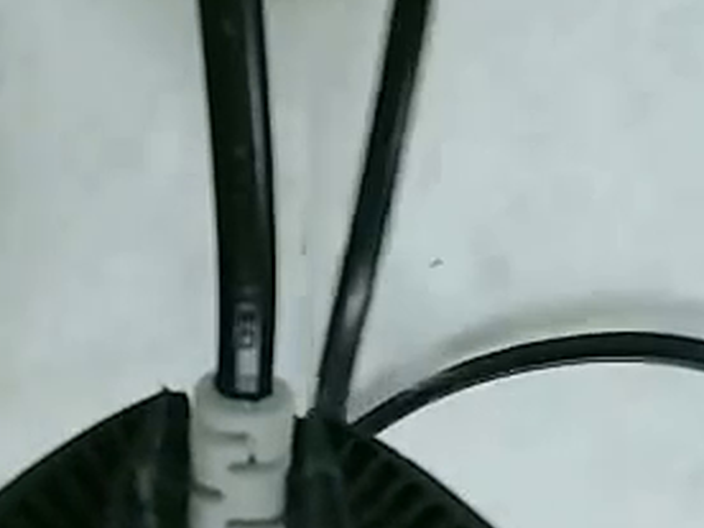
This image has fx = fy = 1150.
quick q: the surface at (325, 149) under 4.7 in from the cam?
no
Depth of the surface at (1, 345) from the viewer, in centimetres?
approximately 19.3 cm
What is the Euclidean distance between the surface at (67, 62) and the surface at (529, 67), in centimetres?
approximately 6.6 cm
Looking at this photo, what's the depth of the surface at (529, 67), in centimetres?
approximately 16.2 cm
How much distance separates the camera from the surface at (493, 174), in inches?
approximately 6.7 in
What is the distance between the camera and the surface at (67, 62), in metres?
approximately 0.166 m
